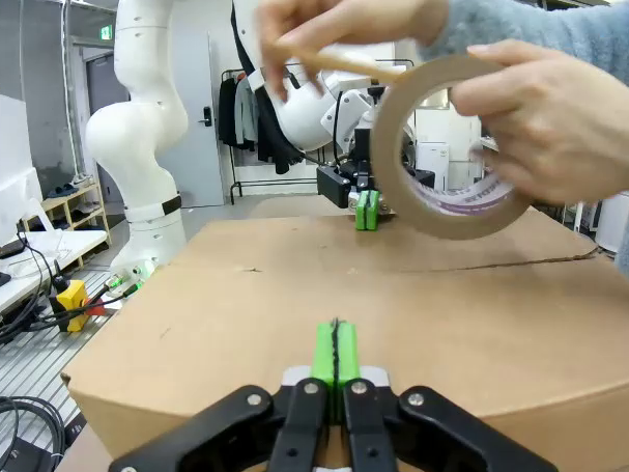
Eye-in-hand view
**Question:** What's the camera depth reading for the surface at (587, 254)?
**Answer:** 24.0 centimeters.

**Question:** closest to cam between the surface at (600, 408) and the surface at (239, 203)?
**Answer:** The surface at (600, 408).

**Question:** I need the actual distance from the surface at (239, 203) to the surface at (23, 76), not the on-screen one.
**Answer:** 267.2 centimeters.

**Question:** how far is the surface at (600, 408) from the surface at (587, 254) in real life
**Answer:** 16.0 centimeters.

